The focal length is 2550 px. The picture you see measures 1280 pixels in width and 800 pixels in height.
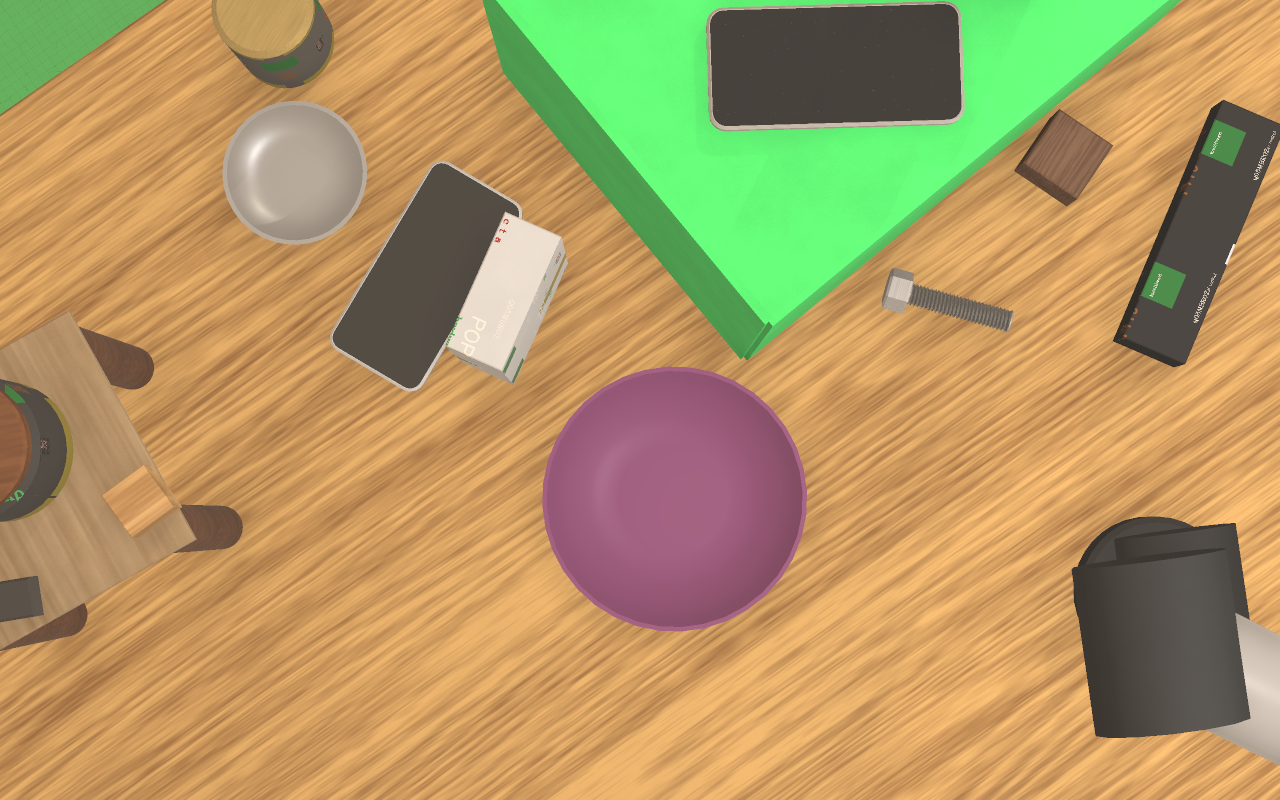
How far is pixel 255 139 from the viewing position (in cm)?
174.8

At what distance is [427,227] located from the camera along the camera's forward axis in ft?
5.730

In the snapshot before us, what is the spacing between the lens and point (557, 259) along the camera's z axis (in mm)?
1639

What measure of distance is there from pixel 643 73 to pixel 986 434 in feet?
1.445

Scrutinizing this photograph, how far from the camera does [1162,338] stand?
1.715m

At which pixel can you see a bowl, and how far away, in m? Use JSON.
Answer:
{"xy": [294, 172], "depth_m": 1.752}

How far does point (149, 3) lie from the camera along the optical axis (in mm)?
2614

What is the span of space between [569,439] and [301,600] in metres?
0.216

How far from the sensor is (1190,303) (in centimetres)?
171.6

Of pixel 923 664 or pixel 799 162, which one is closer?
pixel 799 162

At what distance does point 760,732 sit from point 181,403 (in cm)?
45.5

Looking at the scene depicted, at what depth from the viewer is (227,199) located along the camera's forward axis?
1735 mm

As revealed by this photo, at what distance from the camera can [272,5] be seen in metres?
1.638

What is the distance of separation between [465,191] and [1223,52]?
531mm

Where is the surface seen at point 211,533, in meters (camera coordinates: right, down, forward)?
(-0.271, 0.085, 1.617)

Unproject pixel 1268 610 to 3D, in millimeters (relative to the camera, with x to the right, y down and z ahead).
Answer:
(430, 144, 1745)

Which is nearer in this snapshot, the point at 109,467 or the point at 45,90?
the point at 109,467
